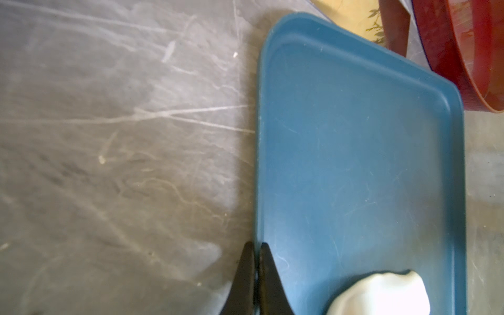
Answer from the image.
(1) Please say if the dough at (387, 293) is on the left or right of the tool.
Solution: right
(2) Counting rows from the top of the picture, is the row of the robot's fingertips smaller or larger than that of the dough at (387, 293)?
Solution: smaller
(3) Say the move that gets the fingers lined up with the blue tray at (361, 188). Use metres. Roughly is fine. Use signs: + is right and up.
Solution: (0.08, 0.00)
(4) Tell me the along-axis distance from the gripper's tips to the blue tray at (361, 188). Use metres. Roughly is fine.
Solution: 0.05
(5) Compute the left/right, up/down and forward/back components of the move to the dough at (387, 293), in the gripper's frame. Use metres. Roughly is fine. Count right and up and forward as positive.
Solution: (0.10, -0.07, 0.01)
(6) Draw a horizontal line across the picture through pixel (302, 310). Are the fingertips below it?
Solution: no
